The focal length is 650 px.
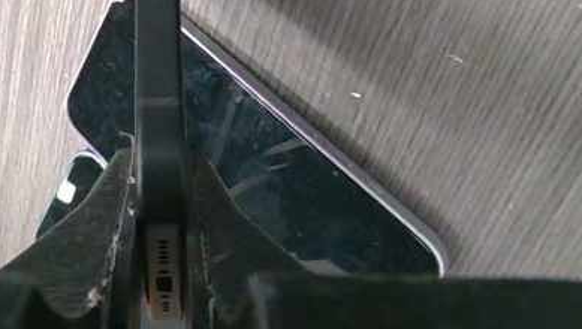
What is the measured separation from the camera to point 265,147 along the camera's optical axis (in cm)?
21.9

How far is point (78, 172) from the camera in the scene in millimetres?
265

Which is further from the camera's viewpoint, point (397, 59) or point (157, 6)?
point (397, 59)

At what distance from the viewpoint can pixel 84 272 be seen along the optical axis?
0.079 metres

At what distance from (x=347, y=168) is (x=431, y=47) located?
0.045 meters

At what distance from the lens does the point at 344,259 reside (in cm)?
22.1

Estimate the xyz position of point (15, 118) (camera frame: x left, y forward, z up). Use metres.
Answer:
(0.127, 0.282, 0.020)

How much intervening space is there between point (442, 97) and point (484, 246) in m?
0.046

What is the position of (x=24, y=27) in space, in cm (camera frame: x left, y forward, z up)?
(11.5, 26.1, 5.9)

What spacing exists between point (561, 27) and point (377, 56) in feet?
0.161

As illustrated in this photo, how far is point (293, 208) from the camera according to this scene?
22.2 centimetres

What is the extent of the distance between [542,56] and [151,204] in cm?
12.4

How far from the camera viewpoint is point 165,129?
9.8cm

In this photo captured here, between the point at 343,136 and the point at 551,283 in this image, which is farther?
the point at 343,136

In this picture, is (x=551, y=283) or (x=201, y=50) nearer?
(x=551, y=283)

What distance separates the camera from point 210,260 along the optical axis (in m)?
0.086

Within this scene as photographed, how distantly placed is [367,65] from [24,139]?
0.551 ft

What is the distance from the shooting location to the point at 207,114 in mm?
225

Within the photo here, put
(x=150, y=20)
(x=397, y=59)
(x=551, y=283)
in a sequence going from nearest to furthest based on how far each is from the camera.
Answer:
1. (x=551, y=283)
2. (x=150, y=20)
3. (x=397, y=59)

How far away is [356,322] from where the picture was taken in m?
0.035

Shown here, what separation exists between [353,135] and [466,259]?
50mm

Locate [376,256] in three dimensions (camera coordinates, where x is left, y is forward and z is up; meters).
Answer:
(-0.025, 0.215, -0.028)

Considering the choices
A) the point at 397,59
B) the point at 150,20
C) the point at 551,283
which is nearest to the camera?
the point at 551,283
